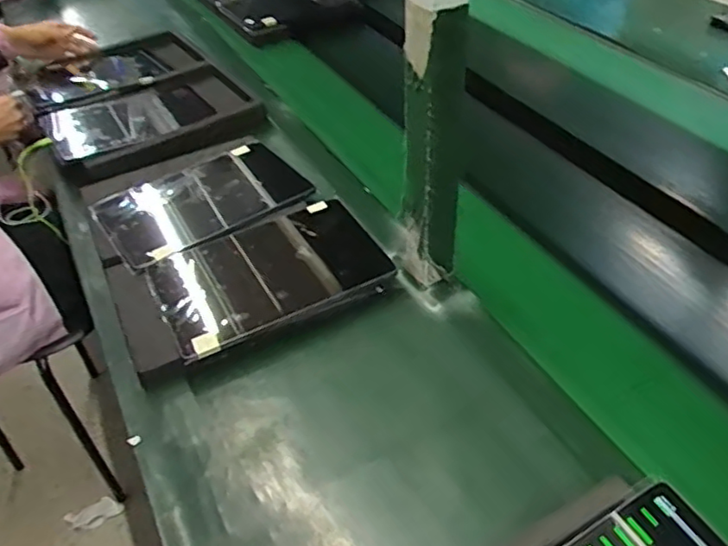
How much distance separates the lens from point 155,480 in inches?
22.21

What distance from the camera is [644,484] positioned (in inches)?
20.05

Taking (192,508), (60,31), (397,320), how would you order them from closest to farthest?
1. (192,508)
2. (397,320)
3. (60,31)

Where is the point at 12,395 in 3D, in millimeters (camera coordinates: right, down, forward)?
(-671, 233, 1248)

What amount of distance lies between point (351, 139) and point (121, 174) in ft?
1.130

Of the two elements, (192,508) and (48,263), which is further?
(48,263)

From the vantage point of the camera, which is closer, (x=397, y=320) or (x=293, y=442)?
(x=293, y=442)

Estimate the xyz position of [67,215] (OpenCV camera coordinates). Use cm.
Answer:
(-36.9, -7.2, 81.4)

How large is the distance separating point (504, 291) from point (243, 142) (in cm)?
40.3

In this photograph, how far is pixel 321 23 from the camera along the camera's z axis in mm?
1199

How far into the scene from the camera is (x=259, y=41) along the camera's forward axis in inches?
46.40

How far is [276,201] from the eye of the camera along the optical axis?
0.788 meters

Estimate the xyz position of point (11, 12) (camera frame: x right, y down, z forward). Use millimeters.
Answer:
(-601, -444, 1115)

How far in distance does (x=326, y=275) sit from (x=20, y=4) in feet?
2.645

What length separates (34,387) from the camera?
1257 millimetres

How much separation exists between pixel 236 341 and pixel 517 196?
1.252 feet

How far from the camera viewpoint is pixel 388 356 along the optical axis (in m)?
0.656

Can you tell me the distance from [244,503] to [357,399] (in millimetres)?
148

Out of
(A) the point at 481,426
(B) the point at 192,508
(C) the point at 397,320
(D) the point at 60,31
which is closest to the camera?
(B) the point at 192,508

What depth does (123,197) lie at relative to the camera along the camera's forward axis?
76.2 centimetres

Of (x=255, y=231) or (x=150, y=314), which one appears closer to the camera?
(x=150, y=314)

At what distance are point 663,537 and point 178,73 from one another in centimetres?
86.8

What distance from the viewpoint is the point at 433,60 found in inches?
22.33
